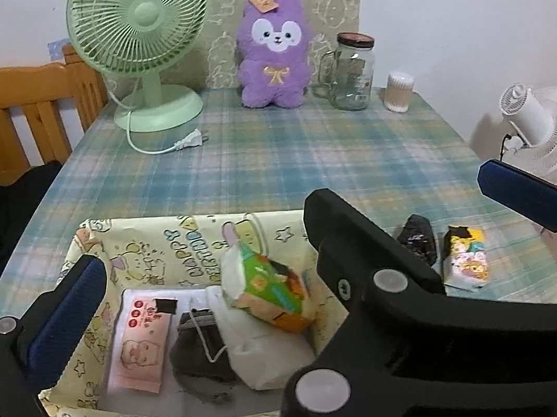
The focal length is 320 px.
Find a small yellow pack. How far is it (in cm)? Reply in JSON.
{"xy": [465, 258], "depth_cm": 26.8}
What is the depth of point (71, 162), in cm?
47.3
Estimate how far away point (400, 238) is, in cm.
29.7
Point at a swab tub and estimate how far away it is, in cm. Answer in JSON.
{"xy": [397, 92], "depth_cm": 56.3}
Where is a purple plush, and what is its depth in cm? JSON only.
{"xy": [274, 53], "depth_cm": 54.4}
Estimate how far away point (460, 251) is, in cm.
27.6
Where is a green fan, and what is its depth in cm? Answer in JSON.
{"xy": [139, 32], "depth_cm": 40.2}
